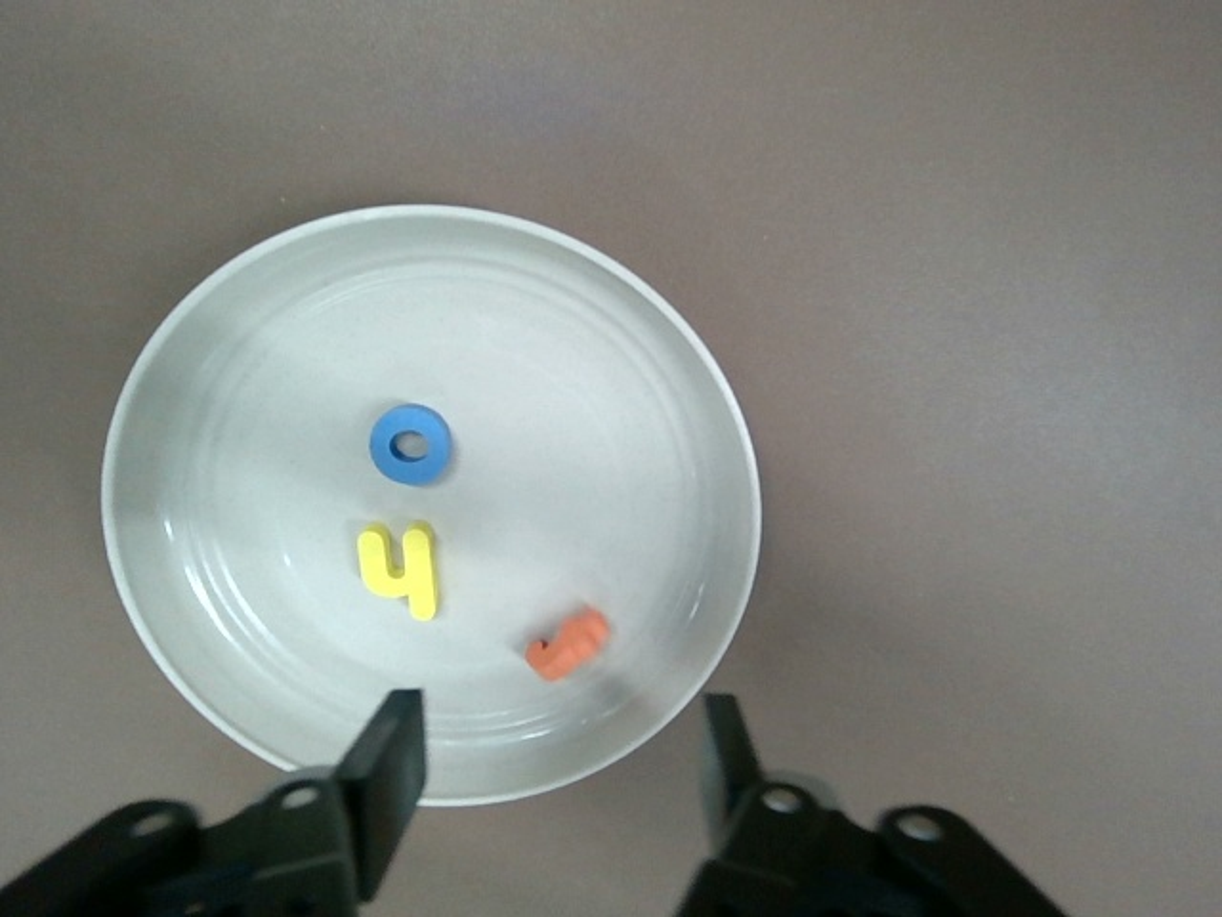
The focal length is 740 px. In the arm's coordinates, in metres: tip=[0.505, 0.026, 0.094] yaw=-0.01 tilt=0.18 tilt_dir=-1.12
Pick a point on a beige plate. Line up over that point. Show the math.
Beige plate: pixel (230, 344)
Going straight down, the gripper lands at: (559, 561)
Gap right in the picture ~ -0.095 m
Gap up in the picture ~ 0.078 m
Picture right, in the arm's axes = (cos(yaw), sin(yaw)) = (cos(-0.01), sin(-0.01)) = (1.000, -0.010)
Picture up, in the arm's axes = (-sin(yaw), cos(yaw)) = (0.010, 1.000)
Move = gap right * picture right + gap up * picture up = -0.095 * (1.000, -0.010) + 0.078 * (0.010, 1.000) = (-0.094, 0.079) m
New position = tip + move = (0.505, 0.026) + (-0.094, 0.079) = (0.411, 0.105) m
Length of the move = sqrt((-0.094)**2 + 0.079**2) = 0.123 m
Lined up before the move (within 0.02 m)? 0.123 >= 0.02, so no
